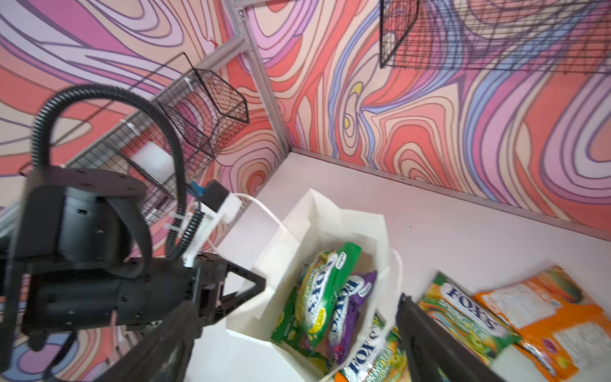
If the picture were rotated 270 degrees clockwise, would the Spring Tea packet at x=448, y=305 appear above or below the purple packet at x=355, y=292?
Above.
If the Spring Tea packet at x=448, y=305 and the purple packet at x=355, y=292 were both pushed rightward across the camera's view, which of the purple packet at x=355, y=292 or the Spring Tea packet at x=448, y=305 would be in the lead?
The Spring Tea packet.
